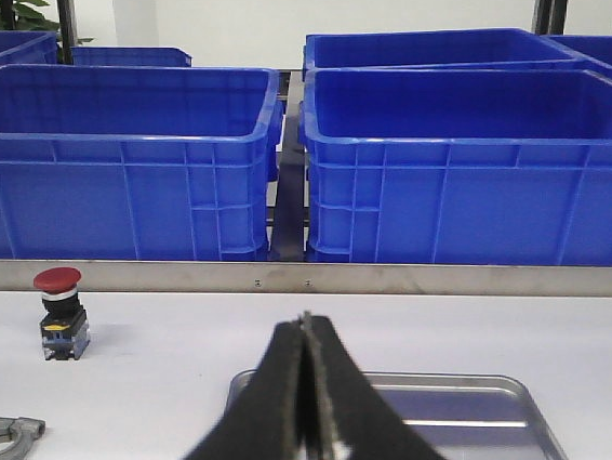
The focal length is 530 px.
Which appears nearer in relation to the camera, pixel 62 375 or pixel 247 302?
pixel 62 375

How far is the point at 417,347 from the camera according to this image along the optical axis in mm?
497

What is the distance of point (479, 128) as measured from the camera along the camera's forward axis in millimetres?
813

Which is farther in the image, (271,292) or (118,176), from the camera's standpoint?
(271,292)

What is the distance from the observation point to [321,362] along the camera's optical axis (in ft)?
0.307

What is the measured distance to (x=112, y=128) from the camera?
83.0 centimetres

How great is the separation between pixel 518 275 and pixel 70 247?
19.39 inches

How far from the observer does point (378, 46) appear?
3.417ft

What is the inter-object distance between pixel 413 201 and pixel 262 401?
0.491 m

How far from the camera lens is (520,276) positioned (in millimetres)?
585

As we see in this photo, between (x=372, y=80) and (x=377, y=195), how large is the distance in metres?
0.300

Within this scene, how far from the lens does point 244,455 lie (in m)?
0.068

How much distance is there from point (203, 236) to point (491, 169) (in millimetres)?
308

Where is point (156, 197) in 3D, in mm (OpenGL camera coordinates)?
(-158, 34, -559)

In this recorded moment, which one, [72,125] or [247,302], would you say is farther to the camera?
[72,125]

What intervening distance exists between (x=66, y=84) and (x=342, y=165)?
1.660ft

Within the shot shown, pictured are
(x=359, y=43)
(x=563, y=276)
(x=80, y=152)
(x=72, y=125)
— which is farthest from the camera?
(x=359, y=43)

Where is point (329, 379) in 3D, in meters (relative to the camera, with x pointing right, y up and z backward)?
(0.004, -0.024, -0.088)

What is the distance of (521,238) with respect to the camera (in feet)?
1.884

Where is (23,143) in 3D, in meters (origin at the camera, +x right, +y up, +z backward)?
(-0.283, 0.087, -0.529)

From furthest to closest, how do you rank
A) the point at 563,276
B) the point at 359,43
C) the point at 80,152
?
the point at 359,43 → the point at 563,276 → the point at 80,152

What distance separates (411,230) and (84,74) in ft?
1.805

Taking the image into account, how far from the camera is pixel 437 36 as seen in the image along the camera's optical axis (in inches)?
40.63
